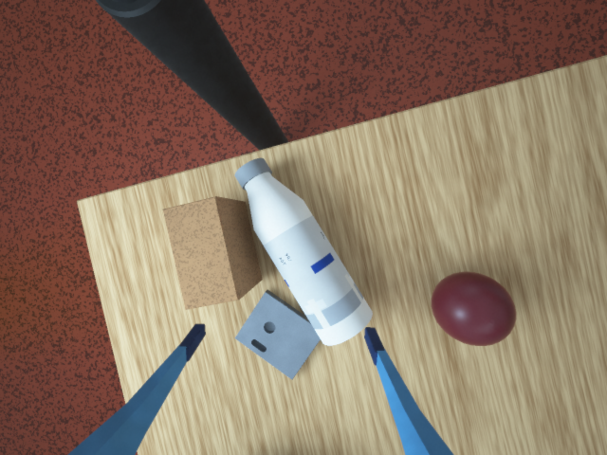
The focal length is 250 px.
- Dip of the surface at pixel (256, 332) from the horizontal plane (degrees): 0
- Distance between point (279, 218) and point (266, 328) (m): 0.121
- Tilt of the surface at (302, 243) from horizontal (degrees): 20
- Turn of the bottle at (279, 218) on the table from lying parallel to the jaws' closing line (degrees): 57
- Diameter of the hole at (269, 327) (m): 0.012
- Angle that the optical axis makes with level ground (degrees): 83
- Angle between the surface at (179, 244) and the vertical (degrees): 90
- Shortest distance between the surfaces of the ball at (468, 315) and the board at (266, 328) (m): 0.096
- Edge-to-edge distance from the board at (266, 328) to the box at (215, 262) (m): 0.011
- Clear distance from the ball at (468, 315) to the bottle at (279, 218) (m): 0.049
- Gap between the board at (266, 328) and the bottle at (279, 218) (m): 0.006
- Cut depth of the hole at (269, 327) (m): 0.005
